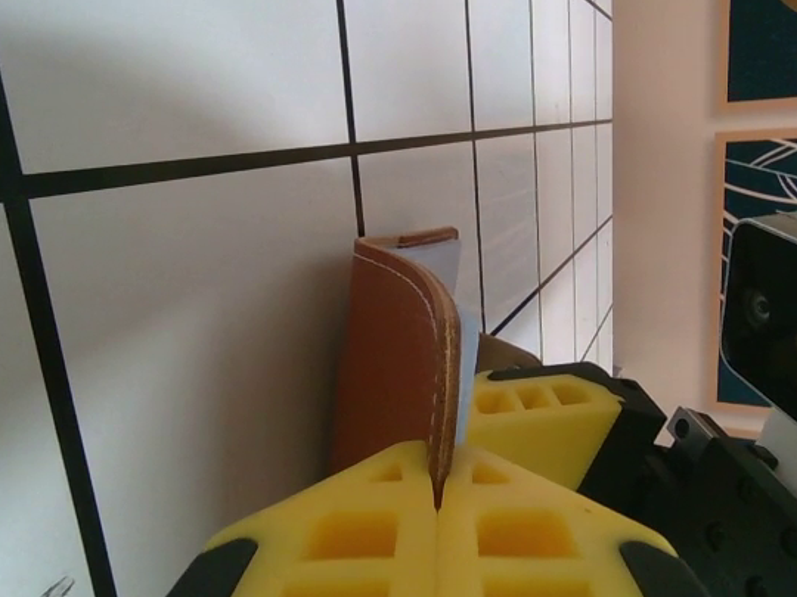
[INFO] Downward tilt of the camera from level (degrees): 29°
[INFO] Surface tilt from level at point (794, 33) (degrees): 86°
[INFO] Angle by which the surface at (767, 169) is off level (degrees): 86°
